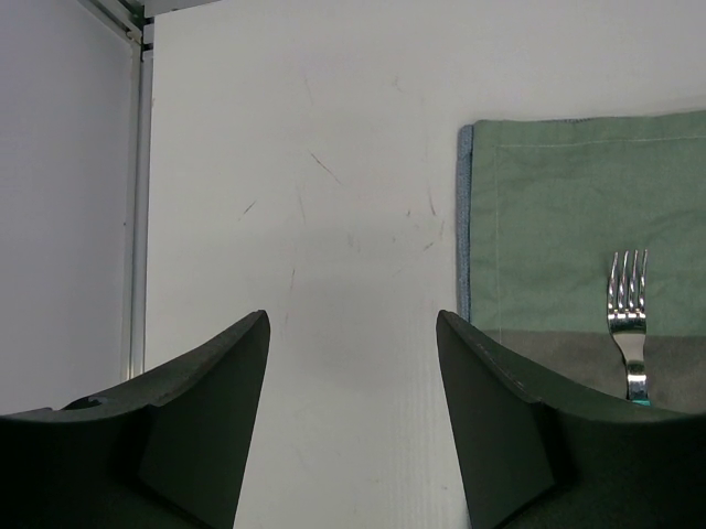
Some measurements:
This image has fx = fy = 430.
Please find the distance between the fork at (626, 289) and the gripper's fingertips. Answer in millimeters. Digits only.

243

